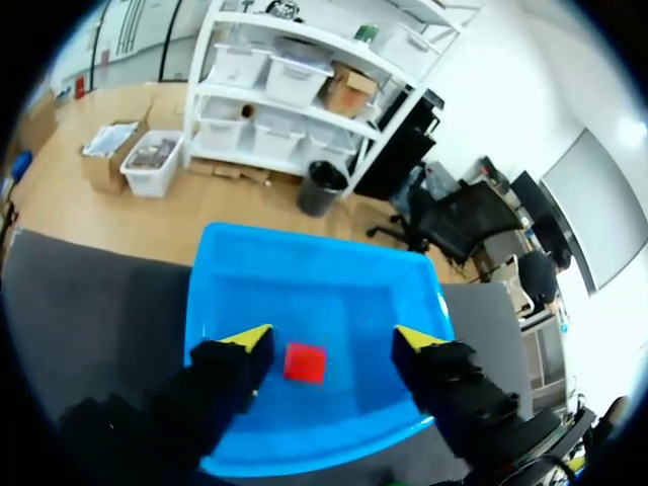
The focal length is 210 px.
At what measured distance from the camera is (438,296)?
201 mm

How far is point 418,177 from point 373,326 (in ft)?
4.04

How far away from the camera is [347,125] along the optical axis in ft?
3.28

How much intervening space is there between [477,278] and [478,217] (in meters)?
1.27

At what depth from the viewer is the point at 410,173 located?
147.2 centimetres

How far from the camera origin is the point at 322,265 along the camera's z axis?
7.67 inches

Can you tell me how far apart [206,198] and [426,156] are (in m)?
1.78

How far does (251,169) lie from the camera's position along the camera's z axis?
1186mm

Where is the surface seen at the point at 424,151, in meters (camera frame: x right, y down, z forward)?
(0.645, -0.681, 1.301)

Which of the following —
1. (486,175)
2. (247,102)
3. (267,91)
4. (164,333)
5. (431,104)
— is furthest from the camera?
(486,175)

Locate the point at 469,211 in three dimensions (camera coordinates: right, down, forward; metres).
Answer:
(0.684, -0.185, 0.909)

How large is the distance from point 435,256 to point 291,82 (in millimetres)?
1662

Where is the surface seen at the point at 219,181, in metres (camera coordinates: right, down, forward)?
(-0.679, -0.394, 1.103)

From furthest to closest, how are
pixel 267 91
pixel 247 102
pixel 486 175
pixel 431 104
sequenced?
1. pixel 486 175
2. pixel 431 104
3. pixel 247 102
4. pixel 267 91

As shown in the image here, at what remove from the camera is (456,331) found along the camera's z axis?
29.5 centimetres

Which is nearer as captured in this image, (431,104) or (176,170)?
(176,170)

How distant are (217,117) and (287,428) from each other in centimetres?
123.9

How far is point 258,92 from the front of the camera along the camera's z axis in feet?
2.51

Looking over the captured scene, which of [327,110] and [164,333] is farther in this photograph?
[327,110]

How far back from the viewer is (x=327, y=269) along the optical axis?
0.20 m

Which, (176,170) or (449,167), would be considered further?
(449,167)

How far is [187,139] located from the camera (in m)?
0.88

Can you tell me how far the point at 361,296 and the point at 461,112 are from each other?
74.31 inches
